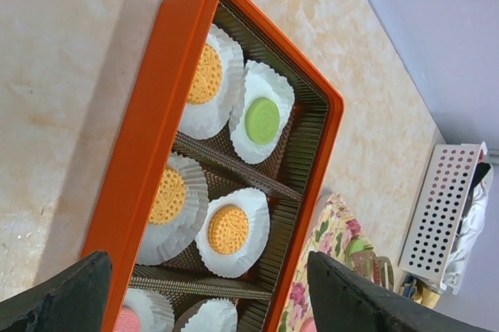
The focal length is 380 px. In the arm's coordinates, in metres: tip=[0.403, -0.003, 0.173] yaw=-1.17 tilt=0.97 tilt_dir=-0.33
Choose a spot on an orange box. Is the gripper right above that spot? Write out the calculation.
Orange box: at (134, 190)
Where the gripper would land: (48, 203)
Error right in the image ≈ 0.041 m
Error up in the image ≈ 0.010 m
Image right, in the arm's axes = (cos(yaw), sin(yaw)) = (cos(-1.17), sin(-1.17)) = (0.390, -0.921)
Image up, in the arm's axes = (-sin(yaw), cos(yaw)) = (0.921, 0.390)
Move = error right · image right + error up · image up = 0.041 · (0.390, -0.921) + 0.010 · (0.921, 0.390) = (0.025, -0.034) m
New position = tip + move = (0.403, -0.003) + (0.025, -0.034) = (0.428, -0.037) m
Length of the move = √(0.025² + (-0.034)²) = 0.042 m
Lined up (within 0.02 m)? 0.042 ≥ 0.02, so no
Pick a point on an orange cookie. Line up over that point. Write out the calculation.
Orange cookie: at (168, 204)
Where the gripper would land: (48, 203)
Error right in the image ≈ 0.089 m
Error up in the image ≈ -0.010 m
Image right, in the arm's axes = (cos(yaw), sin(yaw)) = (cos(-1.17), sin(-1.17)) = (0.390, -0.921)
Image up, in the arm's axes = (-sin(yaw), cos(yaw)) = (0.921, 0.390)
Move = error right · image right + error up · image up = 0.089 · (0.390, -0.921) + (-0.010) · (0.921, 0.390) = (0.025, -0.086) m
New position = tip + move = (0.403, -0.003) + (0.025, -0.086) = (0.428, -0.089) m
Length of the move = √(0.025² + (-0.086)²) = 0.090 m
Lined up before the move (within 0.02 m)? 0.090 ≥ 0.02, so no
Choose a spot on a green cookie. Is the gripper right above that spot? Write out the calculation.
Green cookie: at (262, 115)
Where the gripper would land: (48, 203)
Error right in the image ≈ 0.208 m
Error up in the image ≈ 0.063 m
Image right, in the arm's axes = (cos(yaw), sin(yaw)) = (cos(-1.17), sin(-1.17)) = (0.390, -0.921)
Image up, in the arm's axes = (-sin(yaw), cos(yaw)) = (0.921, 0.390)
Move = error right · image right + error up · image up = 0.208 · (0.390, -0.921) + 0.063 · (0.921, 0.390) = (0.139, -0.167) m
New position = tip + move = (0.403, -0.003) + (0.139, -0.167) = (0.542, -0.170) m
Length of the move = √(0.139² + (-0.167)²) = 0.217 m
Lined up (within 0.02 m)? 0.217 ≥ 0.02, so no
